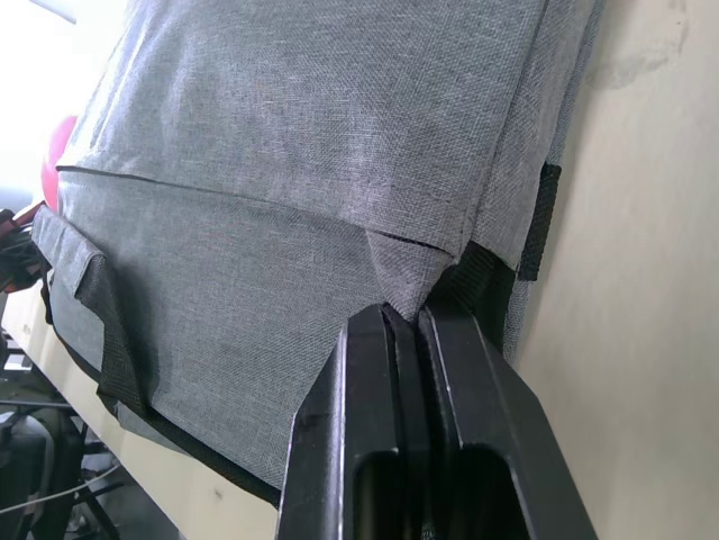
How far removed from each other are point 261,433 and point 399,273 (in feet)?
0.236

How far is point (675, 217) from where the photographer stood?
0.101 meters

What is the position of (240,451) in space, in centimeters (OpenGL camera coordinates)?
(-3.6, -5.6, -13.5)

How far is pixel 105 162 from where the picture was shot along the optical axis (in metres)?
0.222

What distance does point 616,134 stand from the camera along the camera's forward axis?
111 millimetres

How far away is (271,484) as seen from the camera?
0.127 m

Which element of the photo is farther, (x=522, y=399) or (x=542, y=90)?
(x=542, y=90)

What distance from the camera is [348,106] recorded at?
4.14 inches

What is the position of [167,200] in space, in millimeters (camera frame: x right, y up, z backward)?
(-75, 27, -173)

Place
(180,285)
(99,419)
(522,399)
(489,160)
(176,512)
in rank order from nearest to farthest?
(522,399), (489,160), (180,285), (176,512), (99,419)

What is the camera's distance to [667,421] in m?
0.096

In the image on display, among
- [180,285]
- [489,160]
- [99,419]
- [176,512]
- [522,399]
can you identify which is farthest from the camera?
[99,419]

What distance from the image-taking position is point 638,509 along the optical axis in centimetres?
9.6

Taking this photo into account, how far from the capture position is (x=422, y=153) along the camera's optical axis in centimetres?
9.2

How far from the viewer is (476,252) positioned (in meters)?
0.093

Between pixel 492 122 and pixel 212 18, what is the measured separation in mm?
126

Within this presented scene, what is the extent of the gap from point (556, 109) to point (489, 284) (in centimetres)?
4.6

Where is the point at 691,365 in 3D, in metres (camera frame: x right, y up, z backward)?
(0.072, -0.020, -0.094)

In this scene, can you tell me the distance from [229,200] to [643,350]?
0.398 feet

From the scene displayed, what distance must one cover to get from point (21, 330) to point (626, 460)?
629mm

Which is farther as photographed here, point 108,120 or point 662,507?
point 108,120

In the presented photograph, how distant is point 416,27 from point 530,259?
0.200 feet

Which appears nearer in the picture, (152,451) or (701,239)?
(701,239)
